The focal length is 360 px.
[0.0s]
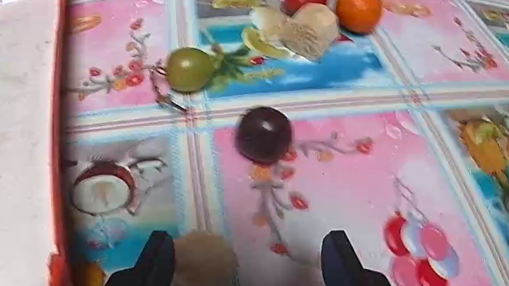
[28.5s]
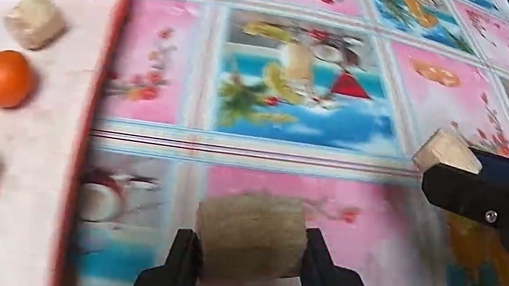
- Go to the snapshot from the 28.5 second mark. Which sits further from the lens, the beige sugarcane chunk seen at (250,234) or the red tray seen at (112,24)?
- the red tray
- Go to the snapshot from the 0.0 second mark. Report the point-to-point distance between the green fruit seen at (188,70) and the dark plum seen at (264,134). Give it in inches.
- ~2.4 in
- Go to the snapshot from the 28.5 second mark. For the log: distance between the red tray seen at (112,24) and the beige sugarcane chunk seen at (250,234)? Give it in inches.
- ~6.5 in
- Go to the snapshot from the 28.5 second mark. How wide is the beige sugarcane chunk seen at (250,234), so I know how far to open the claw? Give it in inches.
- ~1.3 in
